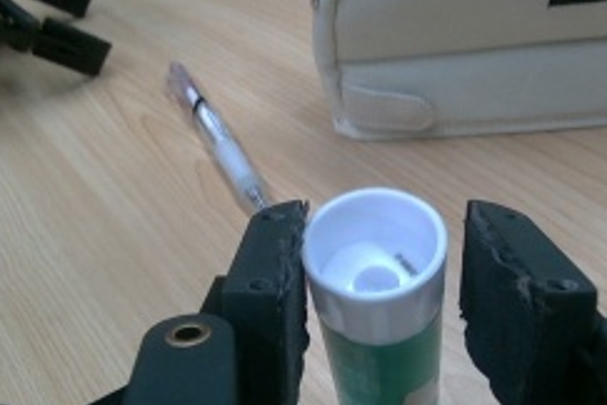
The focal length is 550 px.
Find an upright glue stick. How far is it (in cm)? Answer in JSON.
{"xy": [378, 336], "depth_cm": 8.6}
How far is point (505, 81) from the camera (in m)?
0.229
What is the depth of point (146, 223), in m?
0.241
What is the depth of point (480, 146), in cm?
25.1
